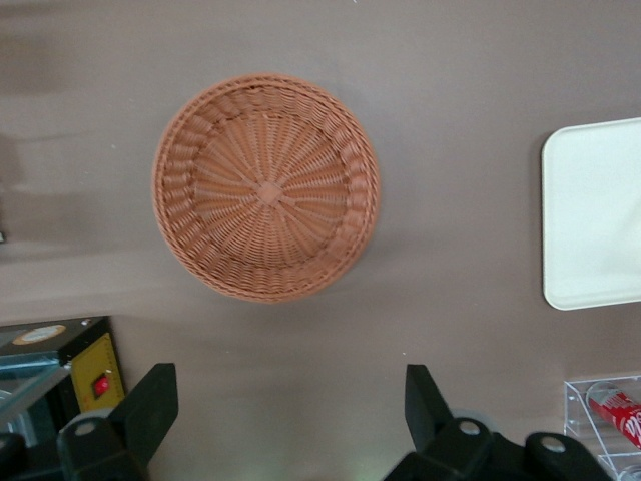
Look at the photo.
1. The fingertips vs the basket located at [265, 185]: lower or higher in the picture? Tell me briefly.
In the picture, the fingertips appear lower than the basket located at [265, 185].
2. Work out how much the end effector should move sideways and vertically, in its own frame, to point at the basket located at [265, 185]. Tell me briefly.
Move the gripper 0.065 m left and 0.071 m up.
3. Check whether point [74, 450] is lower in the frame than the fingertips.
Yes.
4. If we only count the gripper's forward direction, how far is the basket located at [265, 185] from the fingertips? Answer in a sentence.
The remaining forward travel before the fingers are even with the basket located at [265, 185] is 0.393 m.
